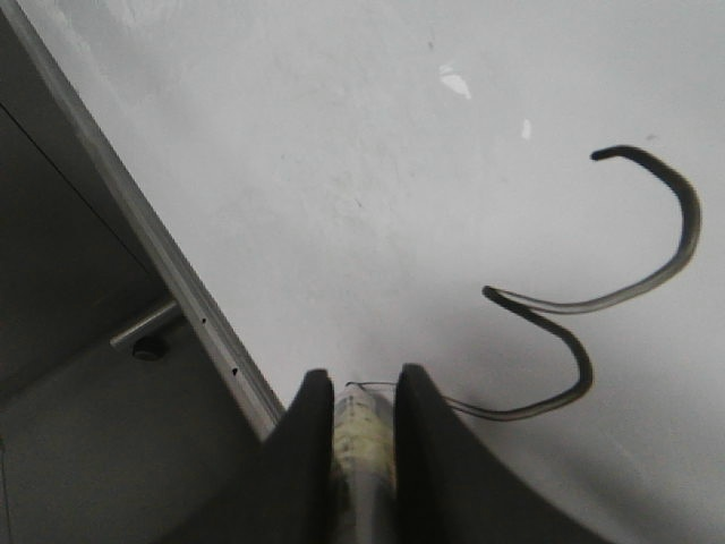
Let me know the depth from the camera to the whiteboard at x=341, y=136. The estimated depth of the whiteboard at x=341, y=136 from the camera is 8.1 in.
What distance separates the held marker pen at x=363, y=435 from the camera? Looking through the camera, the held marker pen at x=363, y=435 is about 3.7 in away.
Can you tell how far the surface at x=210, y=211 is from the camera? The distance from the camera to the surface at x=210, y=211 is 10.5 in.
